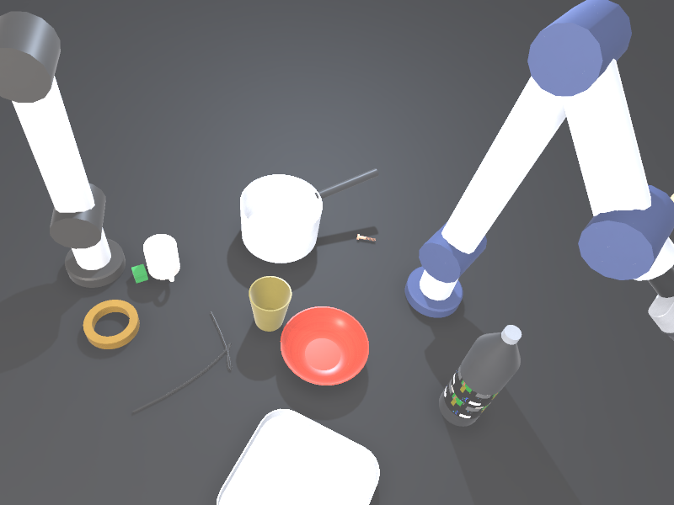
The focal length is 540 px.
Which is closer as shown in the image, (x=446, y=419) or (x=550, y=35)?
(x=550, y=35)

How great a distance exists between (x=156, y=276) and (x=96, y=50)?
3.261 feet

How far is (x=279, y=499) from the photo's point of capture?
99.5 centimetres

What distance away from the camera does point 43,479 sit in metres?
0.97

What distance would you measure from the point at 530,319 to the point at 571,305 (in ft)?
0.43

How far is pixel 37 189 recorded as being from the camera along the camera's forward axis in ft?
4.58

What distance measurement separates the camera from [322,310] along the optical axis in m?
1.22

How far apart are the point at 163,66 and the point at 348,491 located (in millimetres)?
1451

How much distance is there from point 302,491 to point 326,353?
0.29 meters

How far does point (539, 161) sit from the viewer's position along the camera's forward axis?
68.02 inches

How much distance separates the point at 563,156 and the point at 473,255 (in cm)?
80.6

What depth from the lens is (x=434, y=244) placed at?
1146 mm

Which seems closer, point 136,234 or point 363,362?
point 363,362

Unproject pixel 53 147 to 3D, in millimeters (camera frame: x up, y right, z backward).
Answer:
(184, -498, -950)

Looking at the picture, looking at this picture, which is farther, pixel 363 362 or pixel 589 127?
pixel 363 362

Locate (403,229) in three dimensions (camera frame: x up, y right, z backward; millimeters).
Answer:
(63, 180, -1466)

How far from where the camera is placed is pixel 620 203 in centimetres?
78.6

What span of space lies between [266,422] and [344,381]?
0.17m

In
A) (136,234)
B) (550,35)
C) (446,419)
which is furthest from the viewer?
(136,234)

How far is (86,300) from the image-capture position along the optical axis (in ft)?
3.97

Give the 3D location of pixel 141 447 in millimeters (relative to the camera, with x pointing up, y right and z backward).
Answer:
(-370, -372, -1026)

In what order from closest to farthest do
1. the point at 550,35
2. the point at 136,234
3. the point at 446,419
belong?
the point at 550,35 < the point at 446,419 < the point at 136,234

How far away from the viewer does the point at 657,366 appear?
1.29 meters
